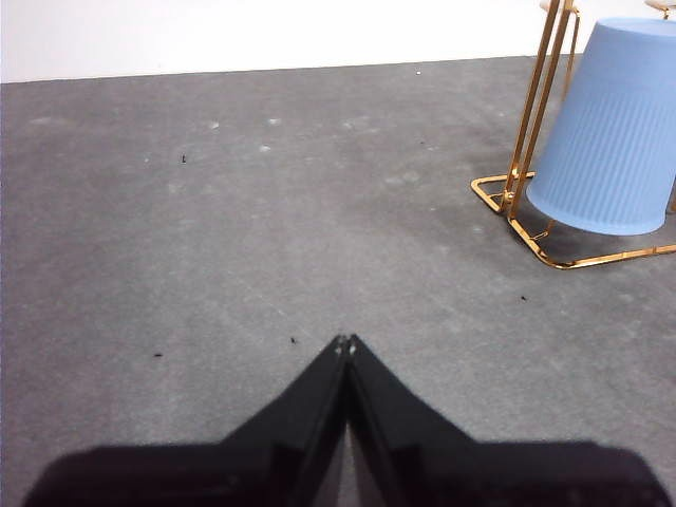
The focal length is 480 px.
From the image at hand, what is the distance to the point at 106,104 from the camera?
567 mm

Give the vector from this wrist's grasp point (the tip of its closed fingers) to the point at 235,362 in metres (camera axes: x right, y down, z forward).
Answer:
(-0.060, 0.032, 0.126)

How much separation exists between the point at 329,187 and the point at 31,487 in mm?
289

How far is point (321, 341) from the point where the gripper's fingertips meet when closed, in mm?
141

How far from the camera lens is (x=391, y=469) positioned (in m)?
0.073

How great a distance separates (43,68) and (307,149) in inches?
16.32

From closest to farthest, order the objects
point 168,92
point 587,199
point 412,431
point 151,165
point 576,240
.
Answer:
1. point 412,431
2. point 587,199
3. point 576,240
4. point 151,165
5. point 168,92

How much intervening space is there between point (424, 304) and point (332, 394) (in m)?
0.204

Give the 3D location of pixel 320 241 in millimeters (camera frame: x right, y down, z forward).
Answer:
(-19, -9, 350)

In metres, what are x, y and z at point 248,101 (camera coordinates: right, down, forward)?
(-0.117, -0.184, 0.581)

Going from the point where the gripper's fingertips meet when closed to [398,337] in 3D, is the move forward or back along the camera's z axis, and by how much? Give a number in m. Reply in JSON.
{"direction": "forward", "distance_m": 0.143}

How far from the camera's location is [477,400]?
0.792ft

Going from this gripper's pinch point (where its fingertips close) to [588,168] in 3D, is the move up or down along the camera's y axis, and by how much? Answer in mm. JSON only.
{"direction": "up", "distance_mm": 76}

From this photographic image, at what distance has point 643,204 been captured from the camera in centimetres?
27.7

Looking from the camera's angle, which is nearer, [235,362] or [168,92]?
[235,362]

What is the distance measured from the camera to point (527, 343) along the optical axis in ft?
0.895

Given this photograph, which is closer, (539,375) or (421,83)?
(539,375)

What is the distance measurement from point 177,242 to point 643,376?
0.989 feet

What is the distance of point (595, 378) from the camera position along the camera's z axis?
254 mm

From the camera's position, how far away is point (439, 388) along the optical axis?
9.75 inches

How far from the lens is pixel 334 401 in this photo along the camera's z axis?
10.3cm

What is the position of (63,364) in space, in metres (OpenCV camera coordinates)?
(-0.150, 0.059, 0.256)

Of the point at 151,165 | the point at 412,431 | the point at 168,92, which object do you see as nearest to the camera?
the point at 412,431

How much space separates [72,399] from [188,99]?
436 millimetres

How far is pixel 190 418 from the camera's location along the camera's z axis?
0.231m

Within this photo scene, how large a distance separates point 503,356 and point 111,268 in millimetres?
253

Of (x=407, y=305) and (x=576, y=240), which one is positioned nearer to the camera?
(x=407, y=305)
